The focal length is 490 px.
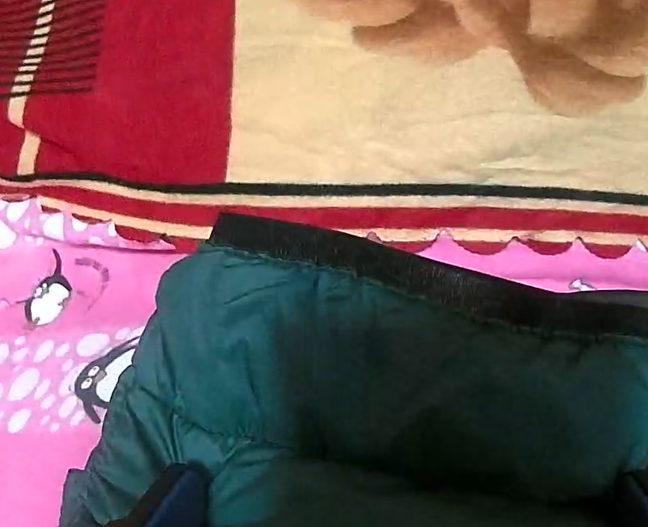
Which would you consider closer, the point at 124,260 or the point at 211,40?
the point at 211,40

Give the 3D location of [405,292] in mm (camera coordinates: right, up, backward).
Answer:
(22, -8, -131)

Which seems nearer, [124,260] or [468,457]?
[468,457]

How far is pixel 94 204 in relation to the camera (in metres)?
0.267

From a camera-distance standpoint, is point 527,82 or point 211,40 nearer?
point 527,82

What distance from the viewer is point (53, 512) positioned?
5.76 inches

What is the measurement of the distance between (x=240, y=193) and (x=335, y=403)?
0.521ft

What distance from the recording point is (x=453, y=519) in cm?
9.6

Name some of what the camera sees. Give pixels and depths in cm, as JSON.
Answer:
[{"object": "green quilted jacket", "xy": [495, 395], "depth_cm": 11.3}]

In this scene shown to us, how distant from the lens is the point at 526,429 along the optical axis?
0.353 feet

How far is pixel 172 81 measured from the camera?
0.250 m

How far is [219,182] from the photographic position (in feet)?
0.834

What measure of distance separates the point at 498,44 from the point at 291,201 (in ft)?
0.432

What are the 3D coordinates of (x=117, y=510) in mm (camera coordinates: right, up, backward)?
(-55, -58, -104)

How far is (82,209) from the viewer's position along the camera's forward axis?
0.885 ft

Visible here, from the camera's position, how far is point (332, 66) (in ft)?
0.777

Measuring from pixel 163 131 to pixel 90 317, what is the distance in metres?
0.106

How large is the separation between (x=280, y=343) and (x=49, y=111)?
0.231 m
